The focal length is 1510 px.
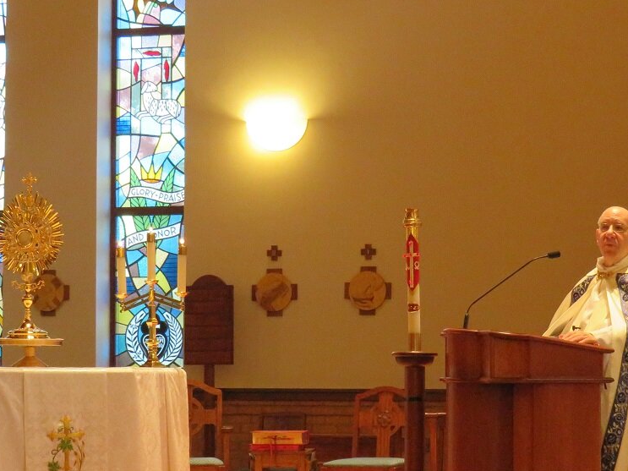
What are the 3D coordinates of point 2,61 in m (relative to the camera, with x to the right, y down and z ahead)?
(-2.23, -1.25, 10.91)

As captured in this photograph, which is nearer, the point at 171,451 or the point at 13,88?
the point at 171,451

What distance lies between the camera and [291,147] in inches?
393

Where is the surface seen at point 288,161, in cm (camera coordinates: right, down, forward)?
(-17, -49, 998)

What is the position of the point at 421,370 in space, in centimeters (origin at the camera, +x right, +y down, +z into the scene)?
(37, 47, 525)

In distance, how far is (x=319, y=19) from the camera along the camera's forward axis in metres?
10.0

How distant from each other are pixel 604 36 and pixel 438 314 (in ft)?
6.65

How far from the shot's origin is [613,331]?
5442mm

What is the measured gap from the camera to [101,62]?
10514 millimetres

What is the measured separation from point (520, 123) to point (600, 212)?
755mm

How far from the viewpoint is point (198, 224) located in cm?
1016

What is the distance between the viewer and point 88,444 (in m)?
5.69

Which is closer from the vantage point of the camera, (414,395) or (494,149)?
(414,395)

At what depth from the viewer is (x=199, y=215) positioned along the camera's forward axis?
10164 millimetres

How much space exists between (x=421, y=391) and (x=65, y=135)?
19.0ft

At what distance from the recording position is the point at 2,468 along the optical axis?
555 cm

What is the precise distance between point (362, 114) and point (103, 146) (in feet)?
6.18

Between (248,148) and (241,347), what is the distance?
4.35ft

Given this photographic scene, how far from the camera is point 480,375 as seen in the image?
4957mm

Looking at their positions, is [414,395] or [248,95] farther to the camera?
[248,95]

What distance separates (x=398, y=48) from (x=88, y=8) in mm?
2248
